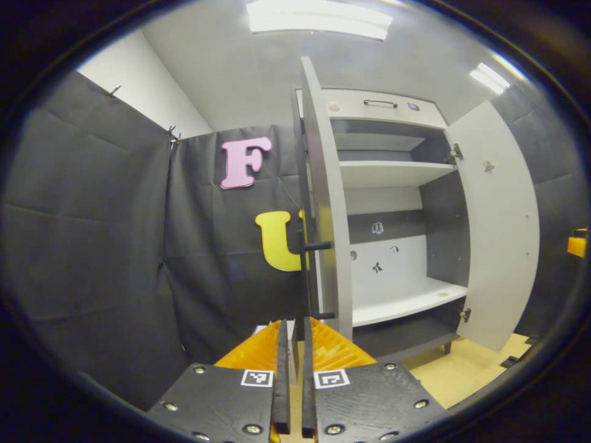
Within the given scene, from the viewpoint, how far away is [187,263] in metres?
0.877

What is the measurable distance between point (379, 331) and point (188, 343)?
1.018m

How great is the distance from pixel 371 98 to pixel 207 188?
2.933 feet

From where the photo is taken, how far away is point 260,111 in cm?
213.5

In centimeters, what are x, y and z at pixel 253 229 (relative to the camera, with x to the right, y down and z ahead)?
(-20.4, 4.3, 94.8)

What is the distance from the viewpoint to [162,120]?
116.3cm

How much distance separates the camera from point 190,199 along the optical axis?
3.064 feet

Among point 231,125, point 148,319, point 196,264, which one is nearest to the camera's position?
point 148,319

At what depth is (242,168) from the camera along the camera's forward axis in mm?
1006

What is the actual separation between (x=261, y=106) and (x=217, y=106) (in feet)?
1.820

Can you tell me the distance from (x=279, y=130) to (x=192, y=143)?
1.773 feet

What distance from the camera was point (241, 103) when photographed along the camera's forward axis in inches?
75.69

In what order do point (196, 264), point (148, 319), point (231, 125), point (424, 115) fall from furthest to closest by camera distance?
point (231, 125)
point (196, 264)
point (148, 319)
point (424, 115)

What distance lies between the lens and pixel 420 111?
1.553ft

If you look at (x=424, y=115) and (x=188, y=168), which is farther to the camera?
(x=188, y=168)

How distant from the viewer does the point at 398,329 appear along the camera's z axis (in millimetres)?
603

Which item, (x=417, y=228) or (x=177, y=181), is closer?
(x=417, y=228)

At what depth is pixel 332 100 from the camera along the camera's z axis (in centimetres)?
47.8

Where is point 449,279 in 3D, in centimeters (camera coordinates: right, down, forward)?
(61.0, 25.7, 56.8)

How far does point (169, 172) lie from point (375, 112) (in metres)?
1.055

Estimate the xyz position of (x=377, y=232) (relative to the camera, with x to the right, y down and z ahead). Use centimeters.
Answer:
(33.5, 5.2, 75.8)

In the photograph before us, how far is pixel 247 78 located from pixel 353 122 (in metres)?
1.845
